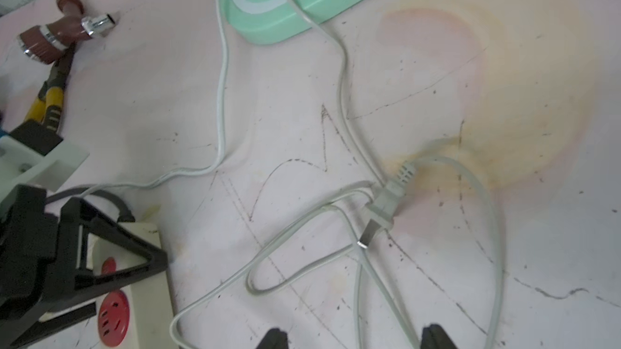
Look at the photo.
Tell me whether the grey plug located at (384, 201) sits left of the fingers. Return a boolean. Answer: false
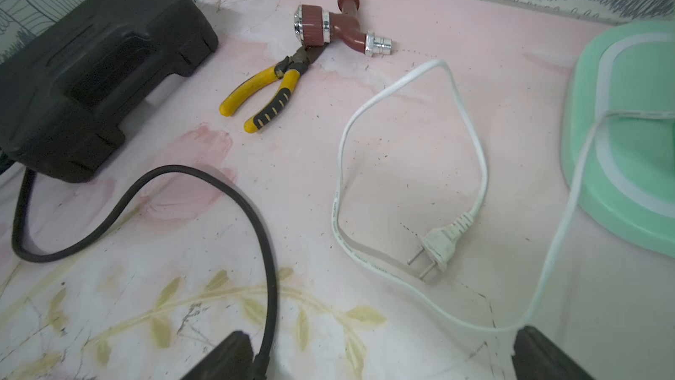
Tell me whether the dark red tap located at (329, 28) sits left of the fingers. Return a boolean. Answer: true
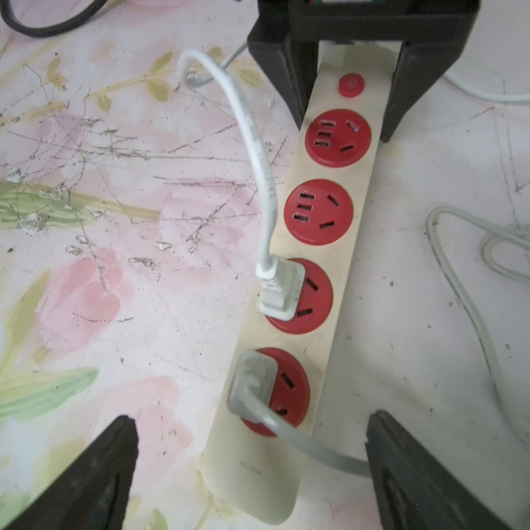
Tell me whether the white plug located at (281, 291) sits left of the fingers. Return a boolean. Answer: false
